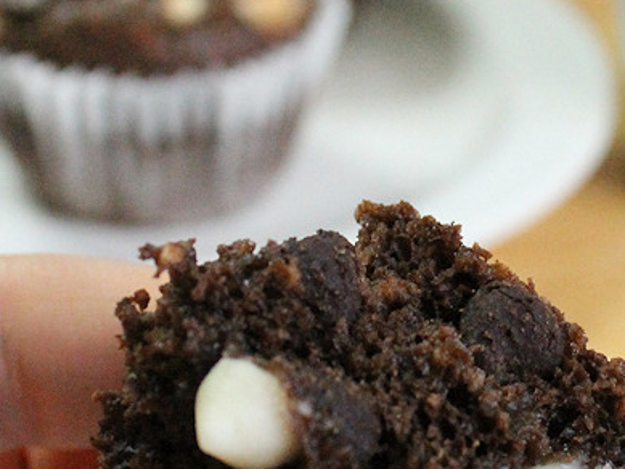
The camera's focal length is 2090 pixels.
Question: If I drew a straight line from the white chocolate chip located at (245, 416) to the muffin in paper liner located at (148, 65), how long would it be, in mm?
Answer: 136

Question: In terms of distance to the camera, which is greater: the white chocolate chip located at (245, 416) or the muffin in paper liner located at (148, 65)?
Answer: muffin in paper liner

Question: depth of the dark chocolate chip located at (511, 333)
(Unit: mm)
Answer: 192

Question: Need to know the nearer one: the surface at (137, 151) or the surface at (360, 73).
Answer: surface at (137, 151)

Question: depth of the surface at (169, 36)
(Unit: mm)
Answer: 309

Question: Could you work out the distance between the dark chocolate chip located at (511, 333) and the surface at (187, 101), in mm?
Answer: 131

